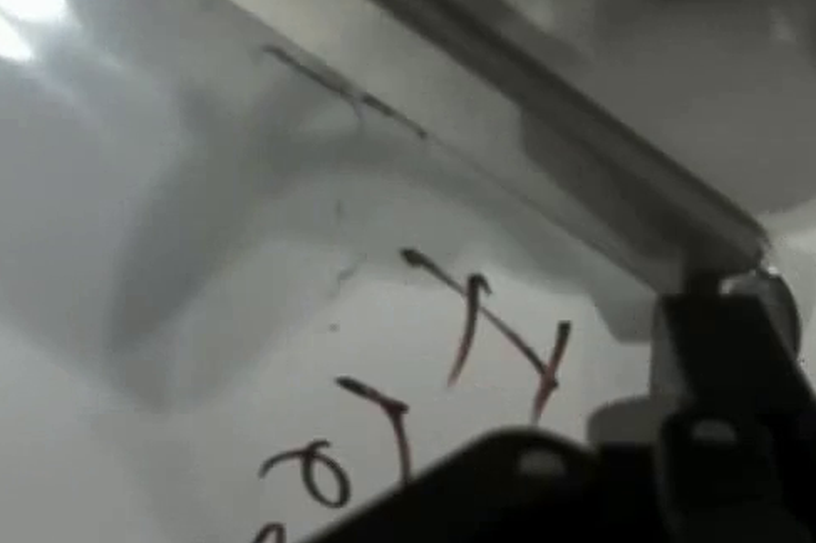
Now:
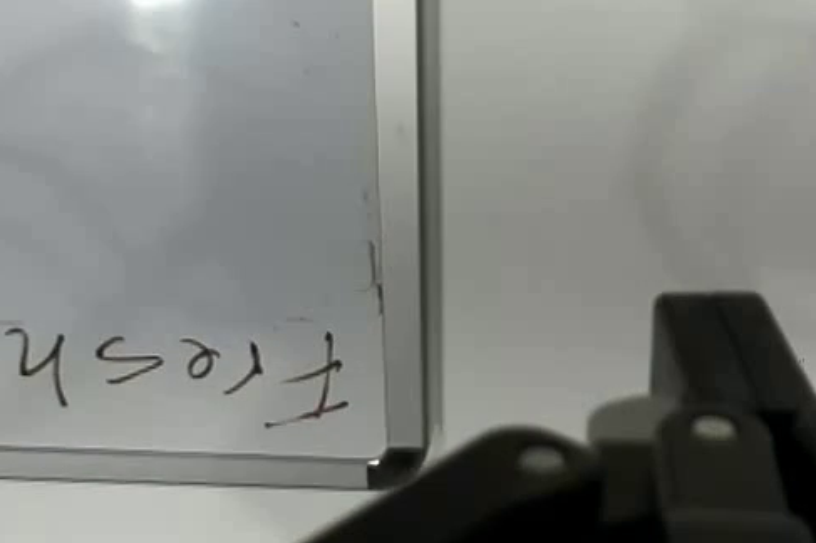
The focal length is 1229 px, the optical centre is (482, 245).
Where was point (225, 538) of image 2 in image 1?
out of view
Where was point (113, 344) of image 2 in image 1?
out of view
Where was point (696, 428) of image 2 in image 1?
on the gripper
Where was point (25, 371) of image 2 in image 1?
out of view
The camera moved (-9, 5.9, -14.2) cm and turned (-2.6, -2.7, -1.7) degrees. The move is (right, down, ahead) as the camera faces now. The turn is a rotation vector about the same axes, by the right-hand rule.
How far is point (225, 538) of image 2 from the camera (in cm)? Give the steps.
Same point in image 1: out of view, so can't triangulate
Estimated depth ~ 42.5 cm
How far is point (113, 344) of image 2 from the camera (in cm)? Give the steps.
Same point in image 1: out of view, so can't triangulate
Estimated depth ~ 38.4 cm
